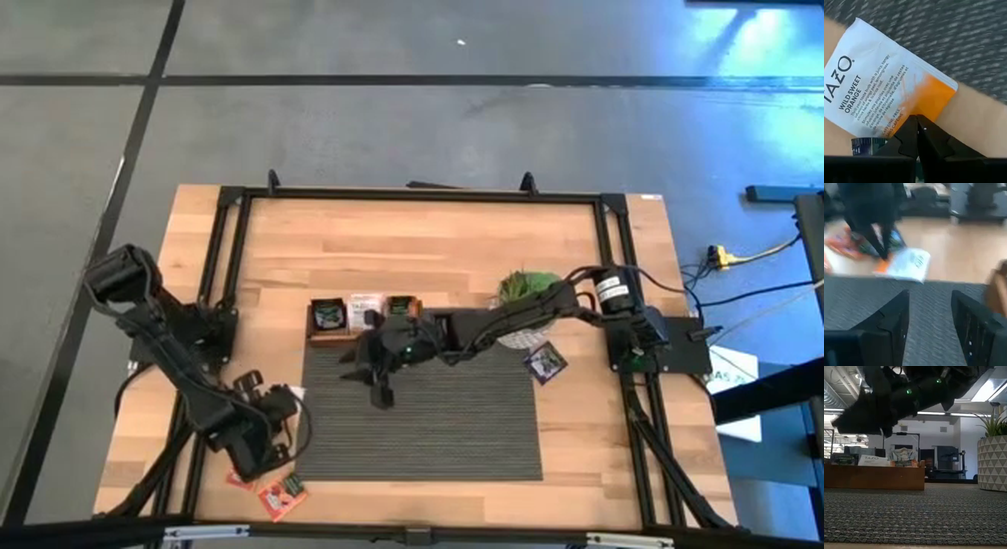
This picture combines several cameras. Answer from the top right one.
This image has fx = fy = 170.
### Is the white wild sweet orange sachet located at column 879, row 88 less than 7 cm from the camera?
No

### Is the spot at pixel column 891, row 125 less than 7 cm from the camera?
No

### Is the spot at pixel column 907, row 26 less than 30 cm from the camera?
Yes

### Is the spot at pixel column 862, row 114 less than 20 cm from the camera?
Yes

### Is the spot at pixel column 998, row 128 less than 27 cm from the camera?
Yes

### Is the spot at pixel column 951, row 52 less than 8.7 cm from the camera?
No

